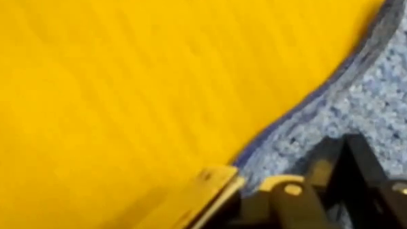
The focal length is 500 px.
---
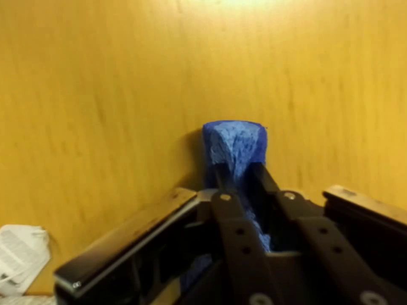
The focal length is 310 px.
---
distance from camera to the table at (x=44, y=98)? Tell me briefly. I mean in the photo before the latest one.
About 6.2 inches.
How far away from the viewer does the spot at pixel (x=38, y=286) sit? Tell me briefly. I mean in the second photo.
Estimated at 7.6 inches.
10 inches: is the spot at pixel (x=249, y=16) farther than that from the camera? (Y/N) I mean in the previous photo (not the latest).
N
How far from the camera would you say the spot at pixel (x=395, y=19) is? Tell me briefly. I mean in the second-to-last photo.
Around 6.1 inches.
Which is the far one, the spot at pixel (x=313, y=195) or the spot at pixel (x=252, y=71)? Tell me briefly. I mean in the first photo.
The spot at pixel (x=252, y=71).
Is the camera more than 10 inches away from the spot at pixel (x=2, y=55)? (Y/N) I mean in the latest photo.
N
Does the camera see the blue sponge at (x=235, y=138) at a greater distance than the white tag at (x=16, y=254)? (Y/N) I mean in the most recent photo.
N
